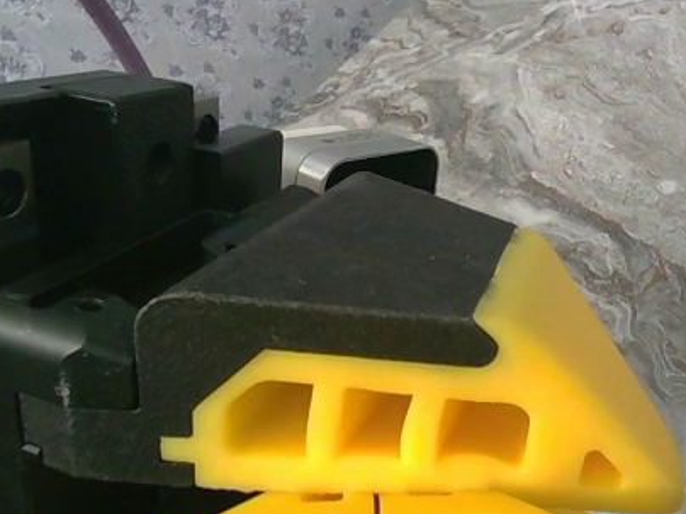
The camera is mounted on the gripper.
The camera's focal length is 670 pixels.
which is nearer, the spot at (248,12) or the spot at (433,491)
The spot at (433,491).
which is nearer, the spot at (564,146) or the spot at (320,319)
The spot at (320,319).
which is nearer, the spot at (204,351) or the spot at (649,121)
The spot at (204,351).
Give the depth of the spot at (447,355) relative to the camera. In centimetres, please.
7.2cm.
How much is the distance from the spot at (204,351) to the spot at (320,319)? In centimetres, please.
1.3cm.
